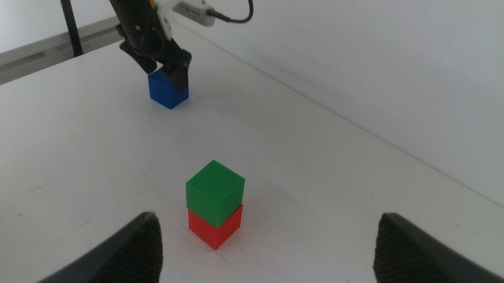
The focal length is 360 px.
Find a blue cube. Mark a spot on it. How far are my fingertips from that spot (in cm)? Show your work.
Where the fingertips would meet: at (272, 235), depth ≈ 11.9 cm
Blue cube: at (165, 94), depth ≈ 63.8 cm
Ahead = object depth - fingertip depth = 63.8 - 11.9 = 51.9 cm
Right of the fingertips ≈ -16.1 cm
Down from the fingertips ≈ -11.4 cm
Distance = √(ahead² + right² + down²) = √(51.9² + (-16.1)² + (-11.4)²) = 55.5 cm
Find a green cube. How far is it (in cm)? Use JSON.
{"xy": [214, 188], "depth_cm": 41.4}
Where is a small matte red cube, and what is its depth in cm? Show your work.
Location: (214, 236)
Edges: (191, 231), (239, 225)
Span in the image = √((239 - 191)² + (231 - 225)²) = 48 px
Real span ≈ 6.5 cm
Distance from the camera = focal length · real span / span in the image = 360 · 6.5 / 48 = 48.8 cm
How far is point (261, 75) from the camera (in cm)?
76.8
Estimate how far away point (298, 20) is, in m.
0.669
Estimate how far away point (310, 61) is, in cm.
69.4
